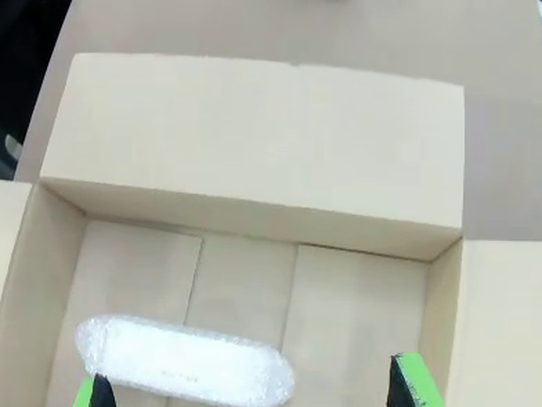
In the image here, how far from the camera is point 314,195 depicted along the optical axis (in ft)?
1.21

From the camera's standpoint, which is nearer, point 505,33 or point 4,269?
point 4,269

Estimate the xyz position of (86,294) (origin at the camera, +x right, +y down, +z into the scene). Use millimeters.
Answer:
(-180, 88, 462)

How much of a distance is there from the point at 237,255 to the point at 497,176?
27.4 centimetres

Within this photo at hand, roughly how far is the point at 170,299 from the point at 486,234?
0.31 metres

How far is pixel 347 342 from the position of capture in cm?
43.2

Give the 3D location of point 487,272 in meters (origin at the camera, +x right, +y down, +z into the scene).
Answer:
(0.160, 0.048, 0.344)

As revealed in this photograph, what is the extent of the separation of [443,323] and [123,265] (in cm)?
29.7

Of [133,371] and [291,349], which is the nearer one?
[133,371]

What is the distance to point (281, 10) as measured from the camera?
0.55 meters

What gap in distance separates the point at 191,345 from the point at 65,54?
1.301ft

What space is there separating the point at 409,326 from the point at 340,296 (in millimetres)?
69

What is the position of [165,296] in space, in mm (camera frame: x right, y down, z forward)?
(-99, 87, 456)

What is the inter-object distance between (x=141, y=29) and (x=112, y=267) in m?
0.29

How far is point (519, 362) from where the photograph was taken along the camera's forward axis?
309 mm

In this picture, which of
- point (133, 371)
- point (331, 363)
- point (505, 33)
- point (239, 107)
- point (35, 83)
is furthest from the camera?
point (35, 83)

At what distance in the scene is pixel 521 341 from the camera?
314 millimetres

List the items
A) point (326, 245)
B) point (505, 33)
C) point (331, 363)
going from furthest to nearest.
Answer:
point (505, 33), point (326, 245), point (331, 363)

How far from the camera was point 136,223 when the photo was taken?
0.47m

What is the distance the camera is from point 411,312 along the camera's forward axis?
43.8 centimetres

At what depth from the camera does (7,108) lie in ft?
2.51

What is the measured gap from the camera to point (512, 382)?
12.03 inches
